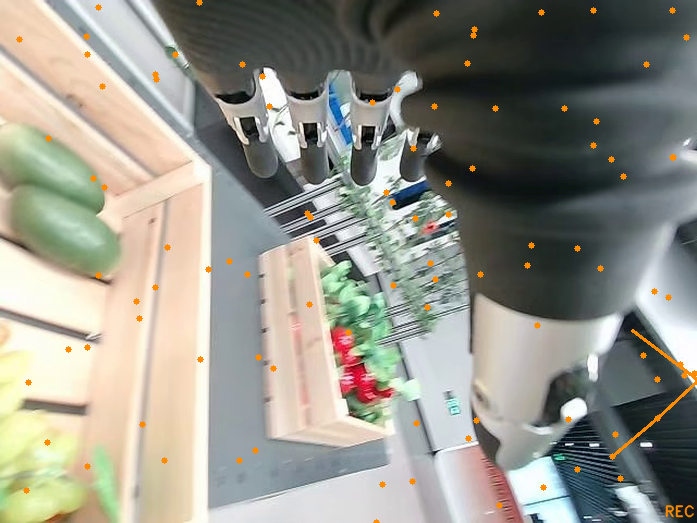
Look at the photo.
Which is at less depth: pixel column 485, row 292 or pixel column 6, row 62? Pixel column 485, row 292.
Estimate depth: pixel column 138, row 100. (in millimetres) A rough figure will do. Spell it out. Three hundred forty-five millimetres.
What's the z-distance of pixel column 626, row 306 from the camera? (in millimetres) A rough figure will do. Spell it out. Sixty-seven millimetres.
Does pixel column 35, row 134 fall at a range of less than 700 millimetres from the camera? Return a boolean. True
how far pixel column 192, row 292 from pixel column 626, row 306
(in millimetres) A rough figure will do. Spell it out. Three hundred forty-four millimetres.
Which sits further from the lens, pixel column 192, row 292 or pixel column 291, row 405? Pixel column 291, row 405.
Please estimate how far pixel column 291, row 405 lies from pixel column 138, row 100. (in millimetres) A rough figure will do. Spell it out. Five hundred fourteen millimetres.
